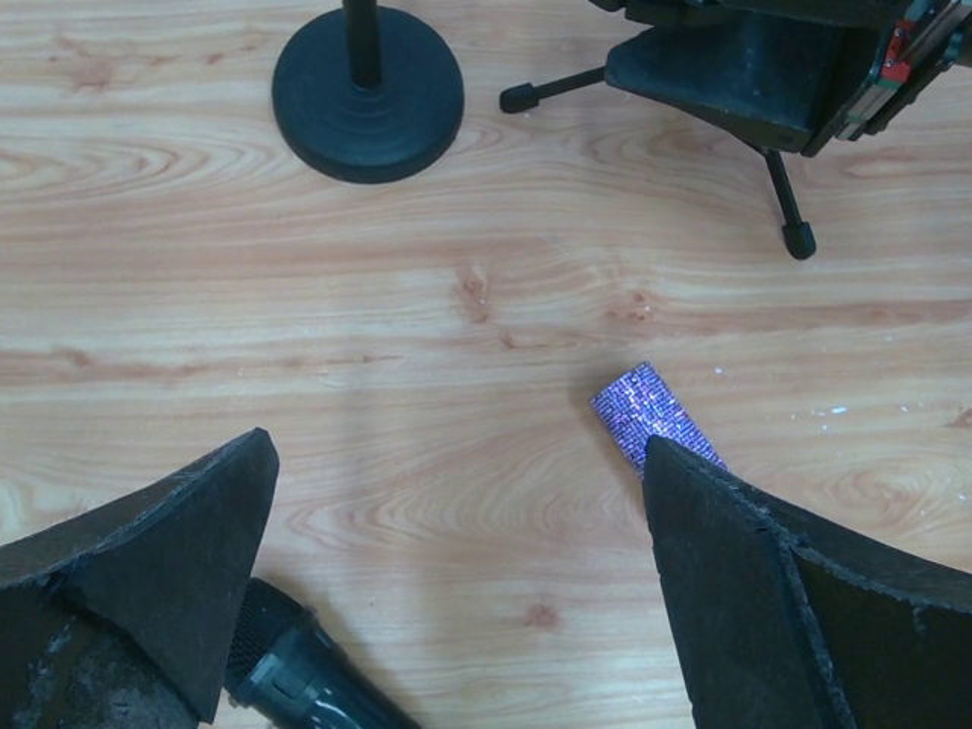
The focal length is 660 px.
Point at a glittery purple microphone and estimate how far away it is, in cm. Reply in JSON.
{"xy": [640, 409], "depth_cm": 31.8}
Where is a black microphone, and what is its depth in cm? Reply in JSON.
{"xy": [295, 679], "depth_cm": 27.4}
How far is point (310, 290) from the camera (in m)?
0.36
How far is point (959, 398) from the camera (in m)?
0.37
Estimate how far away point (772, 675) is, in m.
0.09
